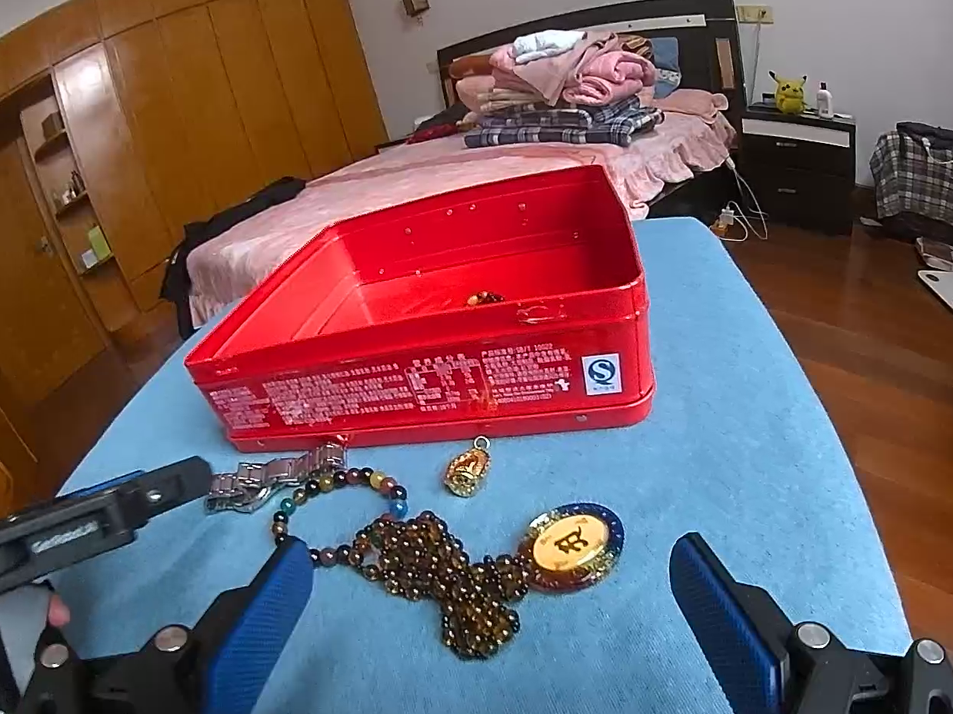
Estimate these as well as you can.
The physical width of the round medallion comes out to 1.4 inches.
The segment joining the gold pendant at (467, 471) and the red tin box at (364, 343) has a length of 2.7 inches.
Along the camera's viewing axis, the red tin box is 7.7 inches out.
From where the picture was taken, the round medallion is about 6.2 inches away.
